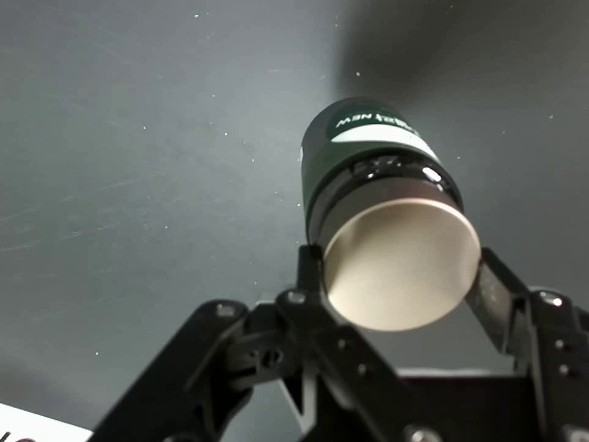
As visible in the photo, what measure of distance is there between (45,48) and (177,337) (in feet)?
1.077

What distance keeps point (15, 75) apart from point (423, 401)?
39.7 centimetres

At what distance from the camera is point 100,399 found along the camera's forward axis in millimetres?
516

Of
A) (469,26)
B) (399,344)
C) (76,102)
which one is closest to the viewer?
(469,26)

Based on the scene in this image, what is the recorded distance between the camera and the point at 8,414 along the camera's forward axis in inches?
21.12

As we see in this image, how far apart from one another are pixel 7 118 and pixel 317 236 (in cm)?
33.1

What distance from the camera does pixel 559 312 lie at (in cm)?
11.3

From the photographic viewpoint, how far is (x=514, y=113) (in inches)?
12.93

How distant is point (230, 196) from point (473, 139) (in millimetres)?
201

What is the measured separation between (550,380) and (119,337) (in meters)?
0.461

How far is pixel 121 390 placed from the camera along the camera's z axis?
0.504m

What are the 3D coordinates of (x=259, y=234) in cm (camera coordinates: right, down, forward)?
(-3.0, 1.2, 39.9)

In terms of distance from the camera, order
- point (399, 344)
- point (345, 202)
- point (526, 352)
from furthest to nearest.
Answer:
point (399, 344)
point (345, 202)
point (526, 352)

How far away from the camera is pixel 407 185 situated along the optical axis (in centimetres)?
14.9

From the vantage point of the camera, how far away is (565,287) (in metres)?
0.387

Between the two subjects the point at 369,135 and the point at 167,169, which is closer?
the point at 369,135

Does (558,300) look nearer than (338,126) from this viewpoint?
Yes

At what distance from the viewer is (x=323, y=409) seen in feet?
0.320

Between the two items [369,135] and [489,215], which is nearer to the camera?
[369,135]

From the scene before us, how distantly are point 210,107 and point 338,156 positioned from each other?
204 mm

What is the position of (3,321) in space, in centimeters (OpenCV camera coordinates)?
(-30.1, 10.5, 48.2)

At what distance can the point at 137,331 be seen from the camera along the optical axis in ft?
1.530

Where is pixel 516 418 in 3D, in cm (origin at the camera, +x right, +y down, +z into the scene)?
(4.1, 3.7, 8.2)
